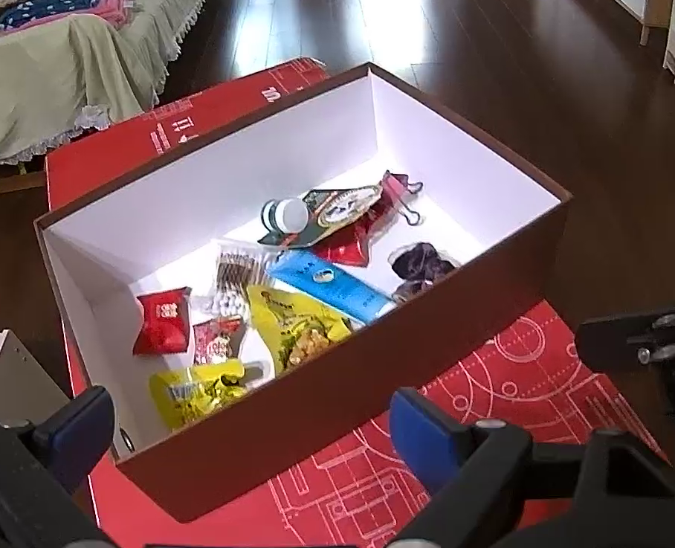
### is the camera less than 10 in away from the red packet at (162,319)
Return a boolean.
false

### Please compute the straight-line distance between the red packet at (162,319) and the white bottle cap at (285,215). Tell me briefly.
Best guess: 5.6 in.

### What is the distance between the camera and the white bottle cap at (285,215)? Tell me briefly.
19.4 in, roughly.

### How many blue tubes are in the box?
There is one blue tube in the box.

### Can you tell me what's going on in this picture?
A robot gripper is positioned in front of an open box with a white interior, which holds an assortment of small packets and other items and sits on a red printed surface in a room with a dark, shiny floor.

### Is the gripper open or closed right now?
The gripper is open, with its two blue-padded fingers spread wide apart.

